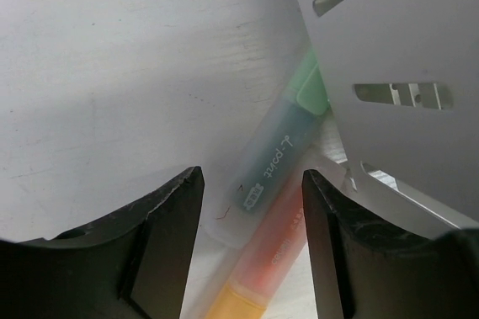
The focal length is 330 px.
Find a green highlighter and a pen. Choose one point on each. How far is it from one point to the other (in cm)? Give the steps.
Green highlighter: pixel (283, 136), depth ≈ 15.9 cm
Pen: pixel (266, 260), depth ≈ 16.2 cm
Gap across the image ≈ 6.1 cm
Depth gap = 16.2 − 15.9 = 0.3 cm
Straight-line distance = √(gap across the image² + depth gap²) = √(6.1² + 0.3²) = 6.1 cm
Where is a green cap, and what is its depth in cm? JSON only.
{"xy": [306, 90], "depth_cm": 15.8}
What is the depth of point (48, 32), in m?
0.144
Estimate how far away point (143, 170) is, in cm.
15.7
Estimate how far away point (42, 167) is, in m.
0.152
